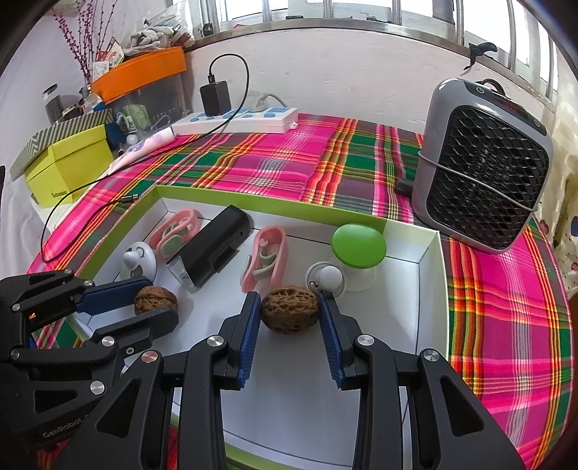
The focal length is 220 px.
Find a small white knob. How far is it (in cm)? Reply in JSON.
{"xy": [330, 278], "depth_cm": 11.4}
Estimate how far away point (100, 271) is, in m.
0.14
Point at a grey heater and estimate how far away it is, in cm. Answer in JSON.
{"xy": [472, 169], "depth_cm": 10.9}
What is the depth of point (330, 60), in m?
0.34
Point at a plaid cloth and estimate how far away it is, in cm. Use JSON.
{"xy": [352, 154], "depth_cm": 26.3}
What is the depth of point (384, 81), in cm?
32.9
